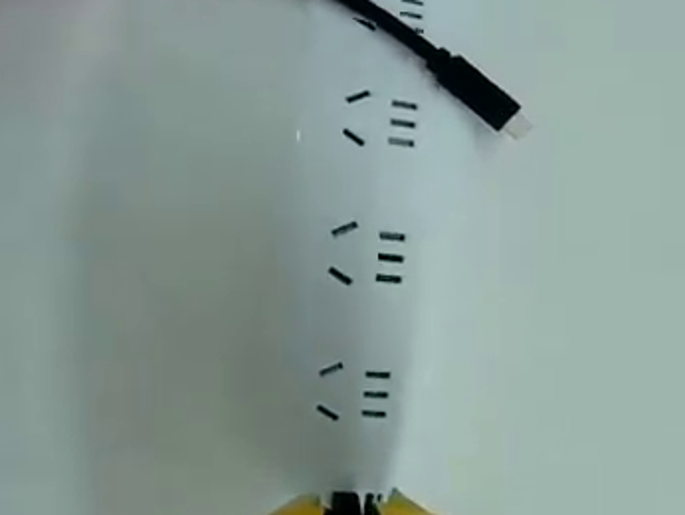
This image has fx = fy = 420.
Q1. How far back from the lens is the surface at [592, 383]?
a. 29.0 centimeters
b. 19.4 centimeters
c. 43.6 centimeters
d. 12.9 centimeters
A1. d

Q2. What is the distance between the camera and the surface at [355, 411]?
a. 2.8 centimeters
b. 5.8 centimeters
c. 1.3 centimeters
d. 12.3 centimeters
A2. d

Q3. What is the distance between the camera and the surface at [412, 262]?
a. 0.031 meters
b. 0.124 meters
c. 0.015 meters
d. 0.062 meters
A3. b

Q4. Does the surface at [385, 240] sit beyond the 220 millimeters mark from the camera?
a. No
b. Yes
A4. a

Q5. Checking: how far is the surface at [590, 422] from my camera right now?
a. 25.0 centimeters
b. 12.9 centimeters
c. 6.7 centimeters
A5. b

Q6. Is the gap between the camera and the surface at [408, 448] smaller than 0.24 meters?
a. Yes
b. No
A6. a

